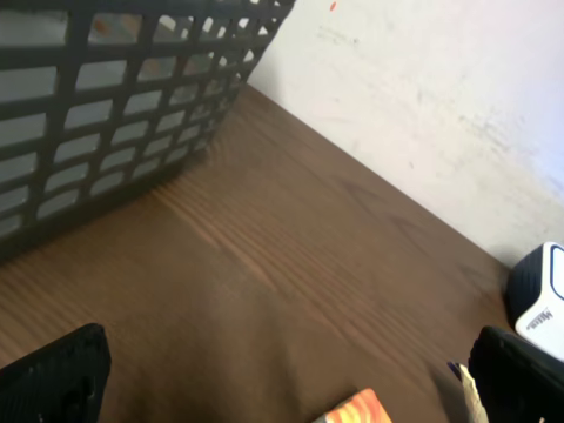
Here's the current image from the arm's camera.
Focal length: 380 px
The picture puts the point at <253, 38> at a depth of 27.3 cm.
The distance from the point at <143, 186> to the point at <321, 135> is 36.5 cm.
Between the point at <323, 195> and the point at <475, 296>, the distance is 23.2 cm.
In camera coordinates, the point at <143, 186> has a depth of 31.7 cm.
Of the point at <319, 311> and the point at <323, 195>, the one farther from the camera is the point at <323, 195>.
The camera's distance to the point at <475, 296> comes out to 47.9 cm.
